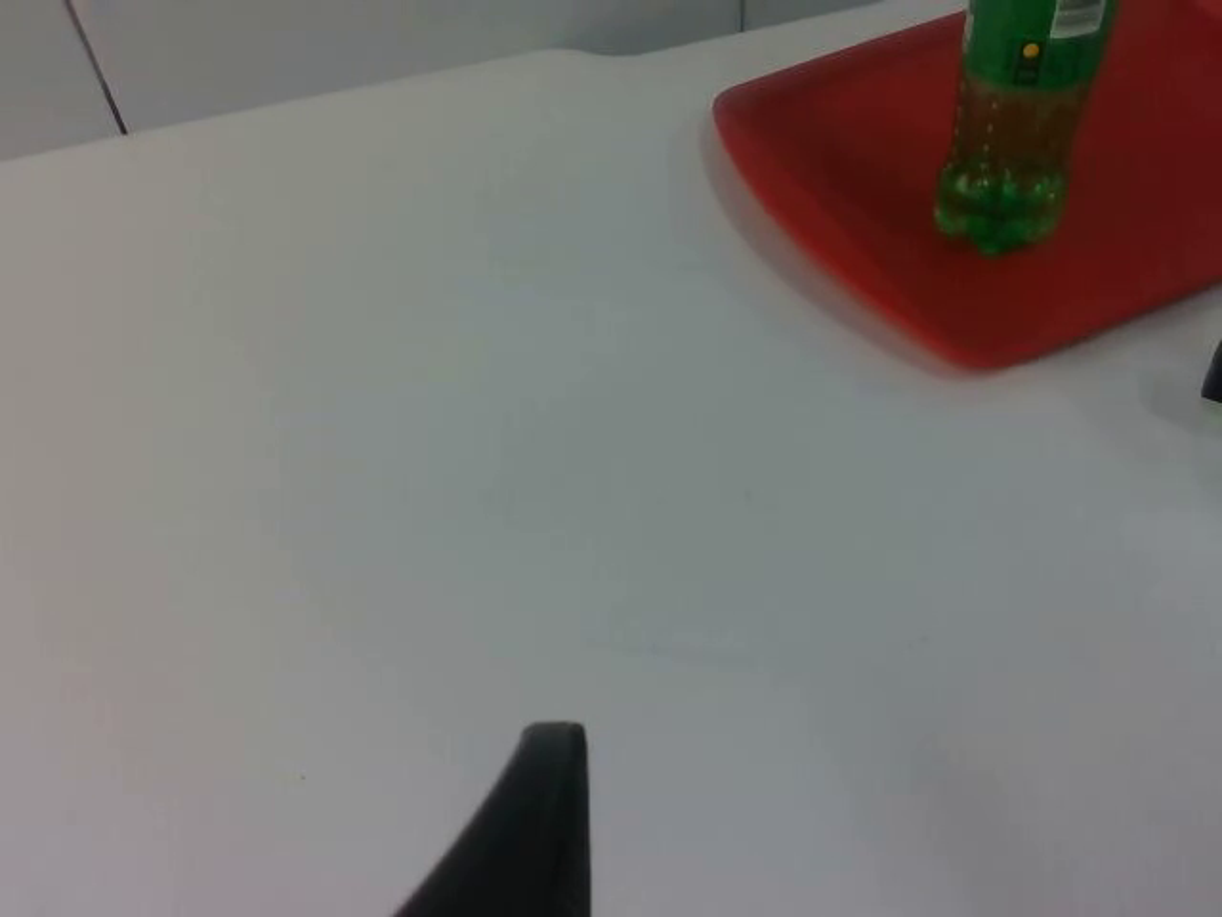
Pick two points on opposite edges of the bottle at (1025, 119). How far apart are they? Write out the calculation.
Real size ~ 5.3 cm
Endpoints: (959, 103), (1074, 132)
Apparent size = sqrt((1074 - 959)**2 + (132 - 103)**2) = 119 px
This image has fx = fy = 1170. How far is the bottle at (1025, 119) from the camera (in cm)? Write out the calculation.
Distance = focal length * real size / apparent size = 1170 * 5.3 / 119 = 52.1 cm
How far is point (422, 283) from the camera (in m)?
0.60
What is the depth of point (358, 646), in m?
0.46
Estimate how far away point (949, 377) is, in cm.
54.0
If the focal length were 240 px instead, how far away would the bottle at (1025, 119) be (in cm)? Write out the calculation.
Distance = focal length * real size / apparent size = 240 * 5.3 / 119 = 10.7 cm
